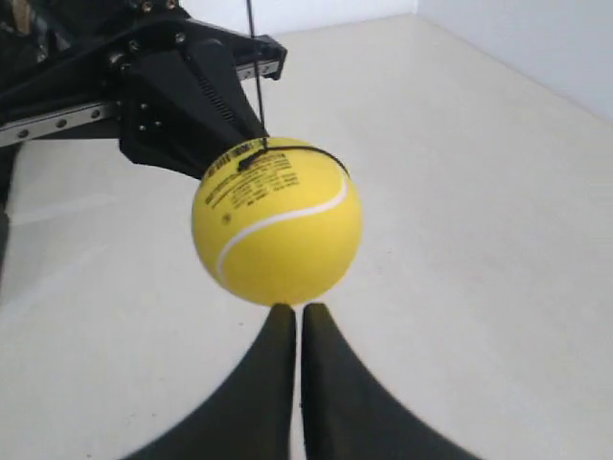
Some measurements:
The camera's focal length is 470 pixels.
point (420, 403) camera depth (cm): 31
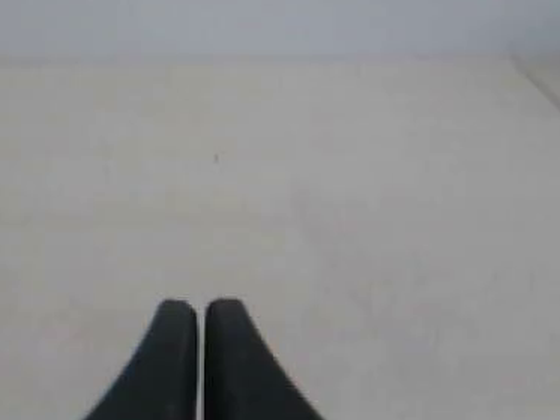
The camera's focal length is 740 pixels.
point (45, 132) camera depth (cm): 52
